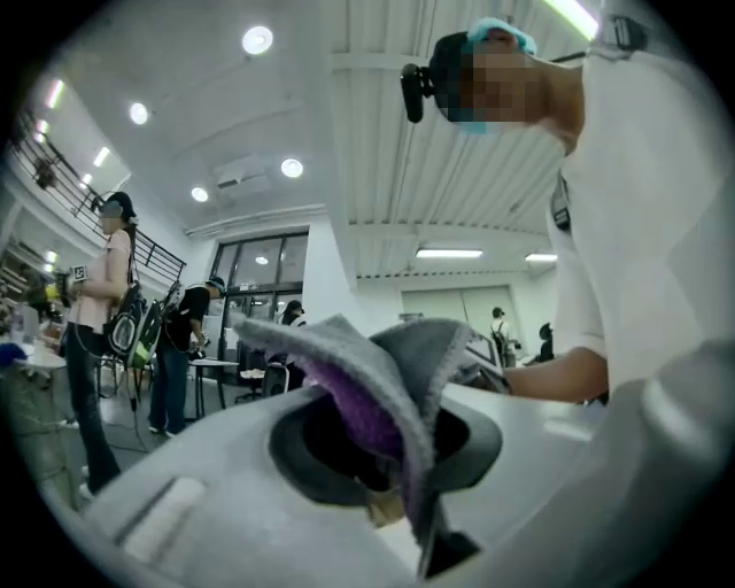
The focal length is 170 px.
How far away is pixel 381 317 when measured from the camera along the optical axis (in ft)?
13.630

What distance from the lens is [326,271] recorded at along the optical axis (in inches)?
175.04

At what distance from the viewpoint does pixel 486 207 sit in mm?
2265

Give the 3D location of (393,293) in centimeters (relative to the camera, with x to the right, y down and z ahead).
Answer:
(41.9, 6.3, 437.5)

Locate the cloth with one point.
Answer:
(385, 385)

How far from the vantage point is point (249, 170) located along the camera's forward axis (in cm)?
352.4

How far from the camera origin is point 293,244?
503.3 centimetres

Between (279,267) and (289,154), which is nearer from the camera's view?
(289,154)

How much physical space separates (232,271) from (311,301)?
3043 millimetres

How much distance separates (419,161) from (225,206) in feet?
20.253

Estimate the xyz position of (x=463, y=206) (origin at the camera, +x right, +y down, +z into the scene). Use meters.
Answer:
(1.275, -1.254, 2.266)

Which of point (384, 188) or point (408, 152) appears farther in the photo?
point (384, 188)

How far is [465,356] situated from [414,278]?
4497 millimetres

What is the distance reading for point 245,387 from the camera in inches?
127.21

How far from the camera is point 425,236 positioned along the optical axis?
2.573 metres

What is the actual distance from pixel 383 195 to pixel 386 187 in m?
0.132

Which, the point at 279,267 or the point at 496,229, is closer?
the point at 496,229

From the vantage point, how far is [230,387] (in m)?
3.081
